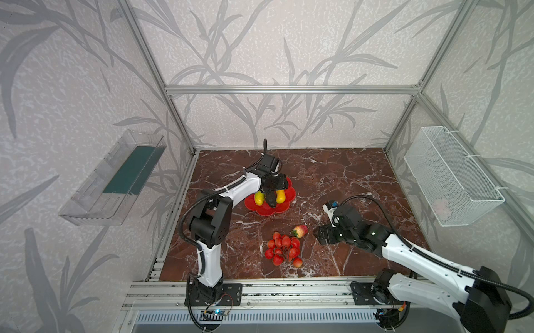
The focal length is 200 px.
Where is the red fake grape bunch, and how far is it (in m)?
(281, 248), 0.834 m
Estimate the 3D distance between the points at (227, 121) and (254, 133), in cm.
16.6
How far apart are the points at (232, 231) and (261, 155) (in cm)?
38.3
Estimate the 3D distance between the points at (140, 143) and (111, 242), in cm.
36.9
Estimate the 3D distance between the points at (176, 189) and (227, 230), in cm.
69.0
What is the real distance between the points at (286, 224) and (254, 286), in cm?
27.8
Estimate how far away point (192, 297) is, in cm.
74.1
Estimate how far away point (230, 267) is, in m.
0.821
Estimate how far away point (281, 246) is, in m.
0.830
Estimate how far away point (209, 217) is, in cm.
53.9
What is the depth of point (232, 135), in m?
1.204
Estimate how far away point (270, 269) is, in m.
0.816
